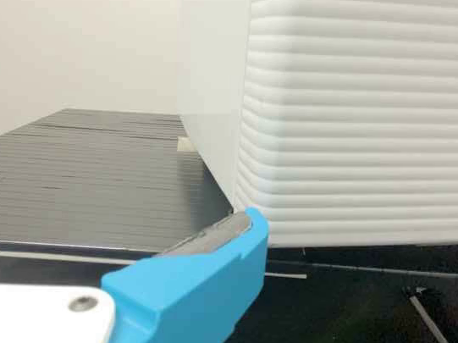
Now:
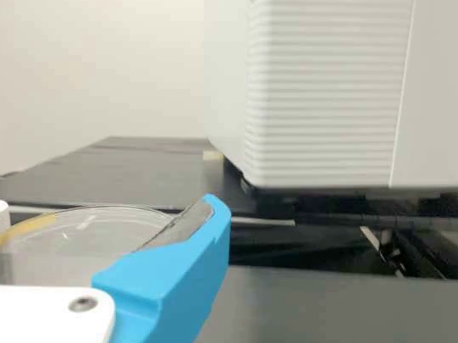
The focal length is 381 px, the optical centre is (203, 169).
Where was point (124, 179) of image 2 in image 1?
[69, 184]
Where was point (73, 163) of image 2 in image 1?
[6, 151]
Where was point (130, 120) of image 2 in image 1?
[92, 90]
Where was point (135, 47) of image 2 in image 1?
out of view
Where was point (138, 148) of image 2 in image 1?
[97, 129]
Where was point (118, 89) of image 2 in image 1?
[77, 51]
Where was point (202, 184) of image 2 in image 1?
[176, 195]
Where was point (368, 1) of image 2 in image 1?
out of view
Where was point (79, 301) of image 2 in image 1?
on the gripper
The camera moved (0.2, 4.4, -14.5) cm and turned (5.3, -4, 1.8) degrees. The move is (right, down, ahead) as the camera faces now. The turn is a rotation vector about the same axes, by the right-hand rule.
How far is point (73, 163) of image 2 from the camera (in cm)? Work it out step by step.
Match in image 1: (6, 151)
Lens distortion: small
With the camera's turn undone = (6, 151) rotated by (-5.3, 4, -1.8) degrees = (39, 192)
Disparity in x = 39 - 73 = -34 px
Pixels from centre = 39 - 203 = -164 px
Depth = (focal length * move right - pixels from centre * move ahead) / disparity = (381 * 0.2 - (-164) * (-14.5)) / (-34) = (76.2 - 2378) / (-34) = -2301.8 / (-34) = 67.7 cm
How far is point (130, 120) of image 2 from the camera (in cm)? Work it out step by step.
Match in image 1: (92, 90)
Lens distortion: small
With the camera's turn undone = (92, 90) rotated by (-5.3, 4, -1.8) degrees = (120, 130)
Disparity in x = 120 - 130 = -10 px
Pixels from centre = 120 - 203 = -83 px
Depth = (focal length * move right - pixels from centre * move ahead) / disparity = (381 * 0.2 - (-83) * (-14.5)) / (-10) = (76.2 - 1203.5) / (-10) = -1127.3 / (-10) = 112.7 cm
